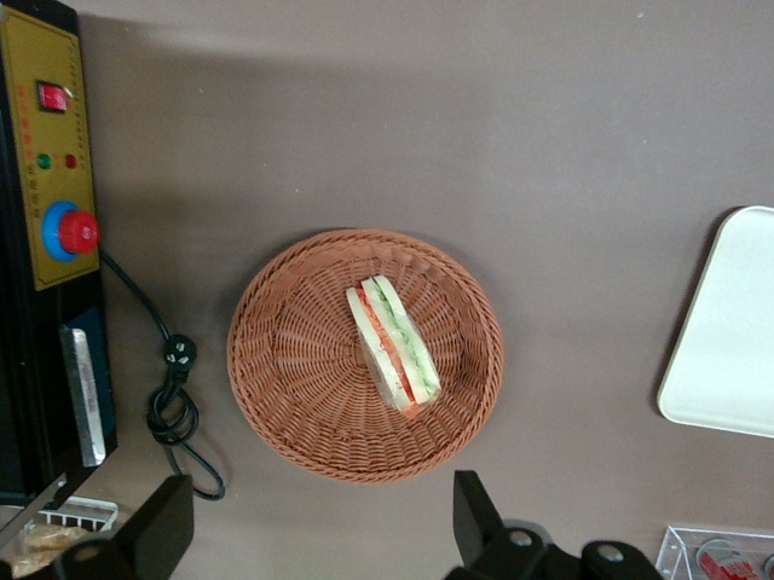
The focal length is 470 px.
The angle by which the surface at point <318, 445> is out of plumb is 28 degrees.
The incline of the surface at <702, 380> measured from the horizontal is 1 degree.
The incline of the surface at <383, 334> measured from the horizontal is 49 degrees.
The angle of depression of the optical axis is 76 degrees.
